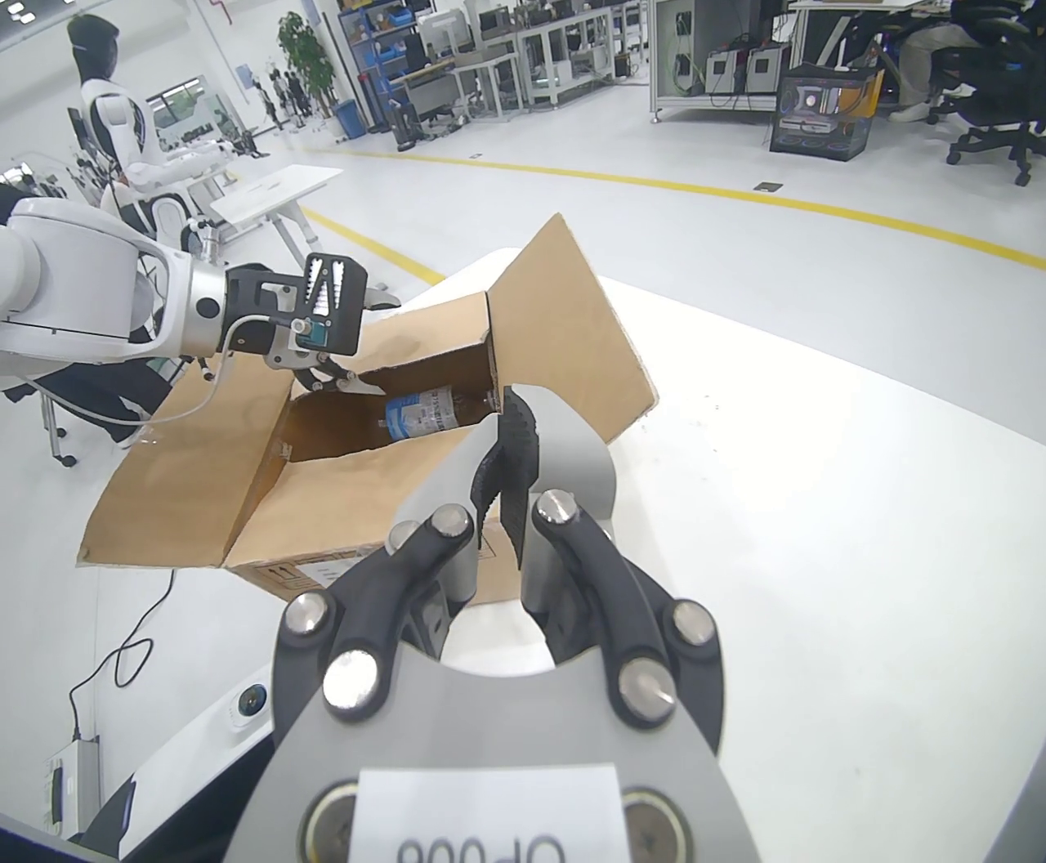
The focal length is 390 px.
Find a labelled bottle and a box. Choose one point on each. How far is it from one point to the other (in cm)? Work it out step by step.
Labelled bottle: pixel (430, 412), depth ≈ 45.0 cm
Box: pixel (826, 109), depth ≈ 199.4 cm
Difference in the image plane ≈ 257.9 cm
Depth difference = 199.4 - 45.0 = 154.4 cm
Total distance = √(difference in the image plane² + depth difference²) = √(257.9² + 154.4²) = 300.6 cm
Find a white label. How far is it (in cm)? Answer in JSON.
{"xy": [528, 813], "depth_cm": 4.3}
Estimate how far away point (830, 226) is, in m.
1.67
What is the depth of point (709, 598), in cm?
33.7
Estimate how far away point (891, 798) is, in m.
0.22
